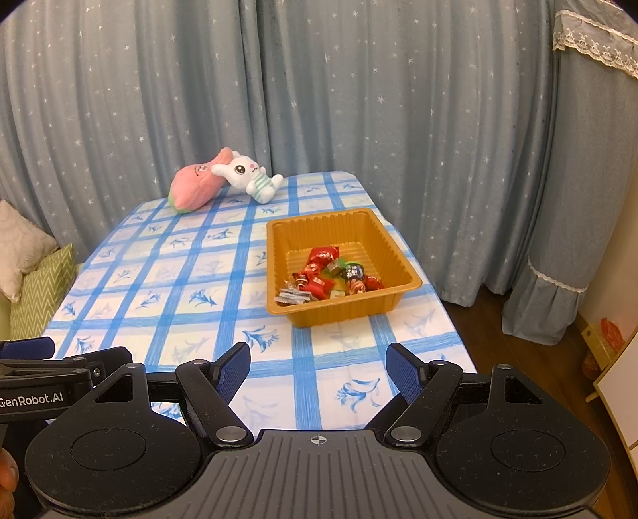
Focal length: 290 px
> Which is nearest the camera out of the surface at (493, 228) and the snacks at (329, 274)?
snacks at (329, 274)
> From this vantage point, how far off is the orange tray at (399, 256) (centimeters)? Number only.
44.9
> What is the true 3D distance from the surface at (190, 156) to the orange tray at (399, 256) (centimeters)? Number only.
88.0
> farther from camera: the surface at (471, 336) than the surface at (190, 156)?
Yes.
> In three-dimensional space, how far apart are the surface at (491, 161) and the snacks at (329, 274) (centimeters)? Number only.
95.0
> the camera and the surface at (523, 303) more than 200cm apart?
No.
> How far does the surface at (491, 161) lie from the point of view of this shot (centimeters)? Number only.
99.8
